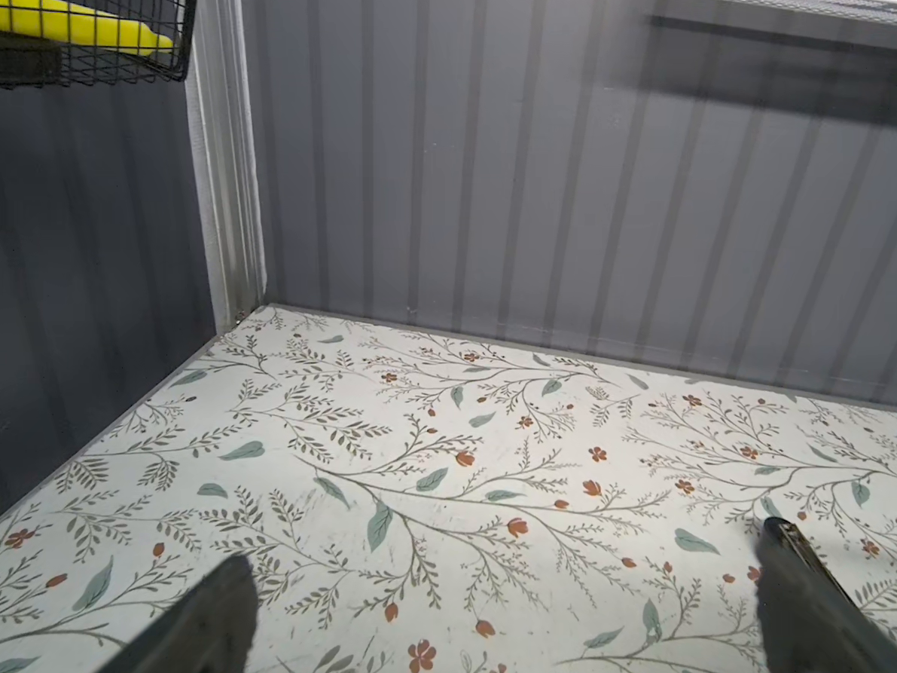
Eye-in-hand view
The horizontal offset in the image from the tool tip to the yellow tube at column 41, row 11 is 18.5 cm left.
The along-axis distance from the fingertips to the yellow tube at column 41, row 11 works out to 17.1 cm.
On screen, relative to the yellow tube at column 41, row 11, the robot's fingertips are lower.
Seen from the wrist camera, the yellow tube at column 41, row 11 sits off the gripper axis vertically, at 9.1 cm up.
